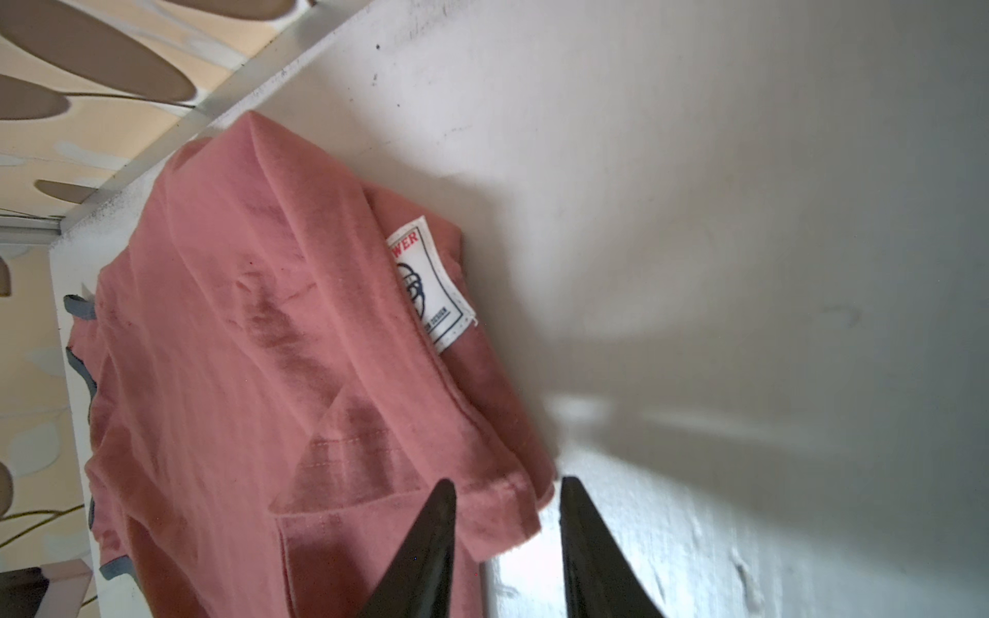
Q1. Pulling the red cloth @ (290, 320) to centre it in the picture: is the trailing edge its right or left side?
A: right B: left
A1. B: left

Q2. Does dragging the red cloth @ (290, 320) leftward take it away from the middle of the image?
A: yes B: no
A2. A: yes

